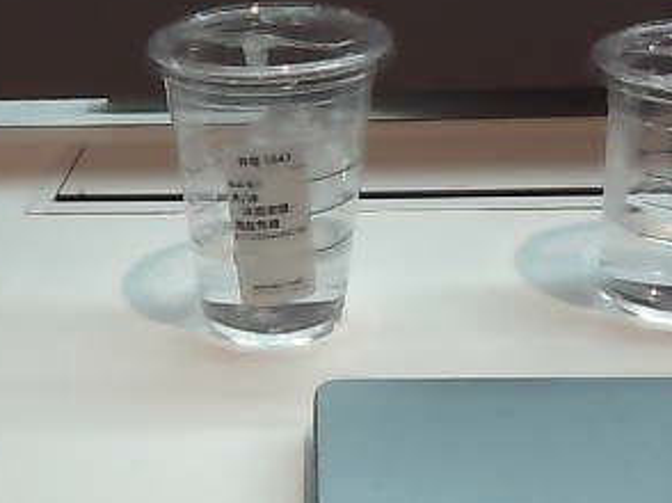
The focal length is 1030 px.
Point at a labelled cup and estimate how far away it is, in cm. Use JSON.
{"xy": [268, 83], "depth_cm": 37.7}
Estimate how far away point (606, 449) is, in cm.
34.0
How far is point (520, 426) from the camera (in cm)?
35.2
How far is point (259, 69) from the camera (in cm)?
37.7
